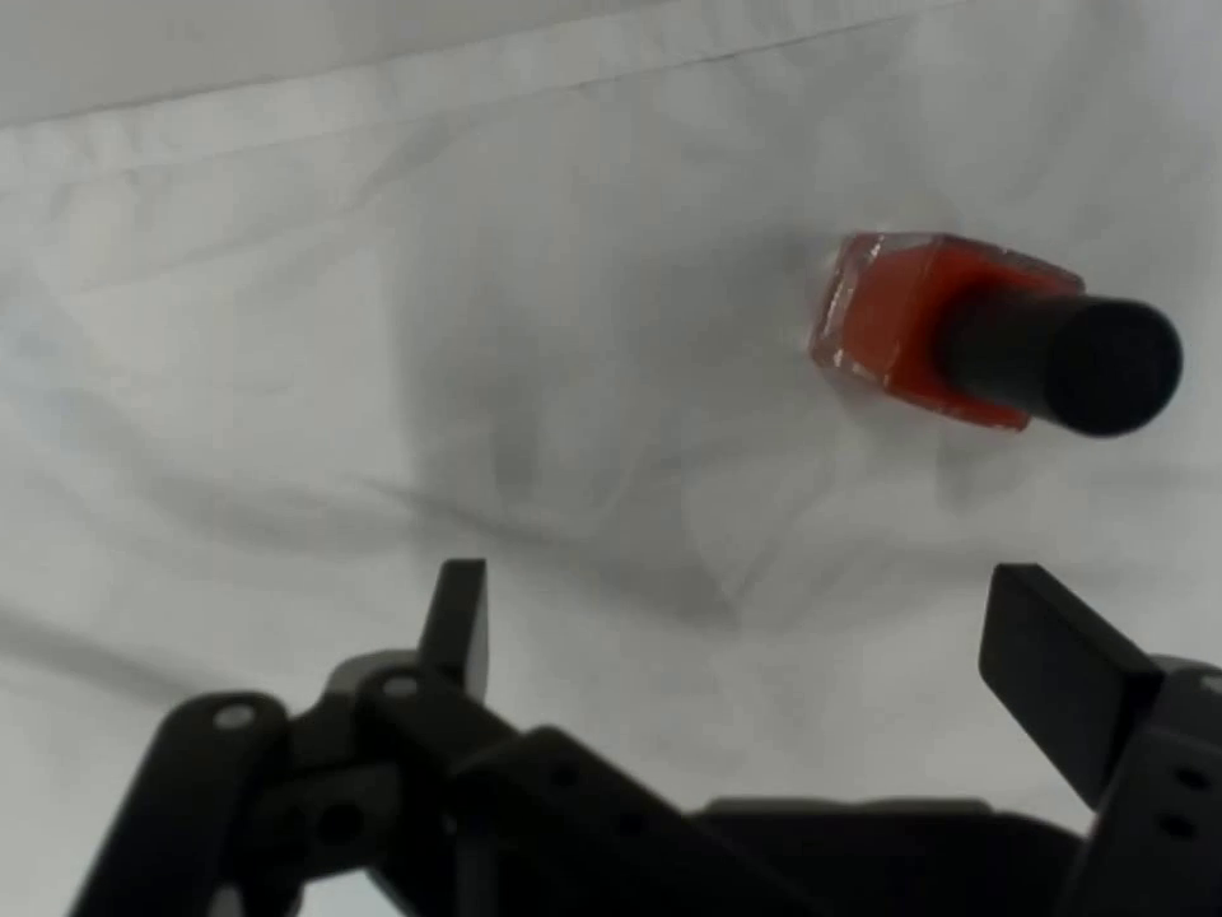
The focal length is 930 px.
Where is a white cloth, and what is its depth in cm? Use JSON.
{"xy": [222, 352], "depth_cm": 19.2}
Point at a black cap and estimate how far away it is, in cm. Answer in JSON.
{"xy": [1071, 358], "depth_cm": 11.5}
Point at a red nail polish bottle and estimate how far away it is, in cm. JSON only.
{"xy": [962, 322], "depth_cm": 14.3}
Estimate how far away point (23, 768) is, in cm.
21.5
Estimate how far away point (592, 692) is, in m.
0.213
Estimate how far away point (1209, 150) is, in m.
0.185
